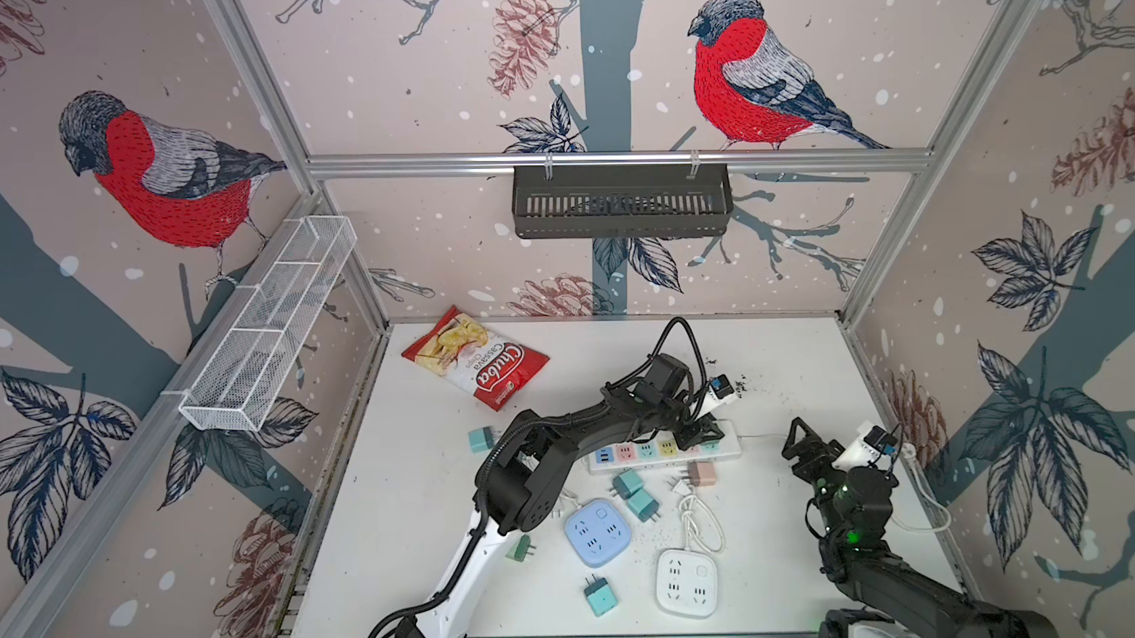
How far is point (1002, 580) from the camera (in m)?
0.806
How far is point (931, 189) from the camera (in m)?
0.969
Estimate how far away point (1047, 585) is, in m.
0.721
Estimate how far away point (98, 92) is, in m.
0.578
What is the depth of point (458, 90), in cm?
87.4
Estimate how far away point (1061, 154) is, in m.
0.675
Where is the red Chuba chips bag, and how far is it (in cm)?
(495, 368), 108.4 cm
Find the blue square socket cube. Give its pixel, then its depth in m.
(599, 534), 0.856 m
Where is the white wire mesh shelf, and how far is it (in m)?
(228, 396), 0.704 m
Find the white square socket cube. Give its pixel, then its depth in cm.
(687, 579), 80.7 cm
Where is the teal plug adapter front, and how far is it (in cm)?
(600, 597), 80.1 cm
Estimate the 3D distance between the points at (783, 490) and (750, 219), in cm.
57.2
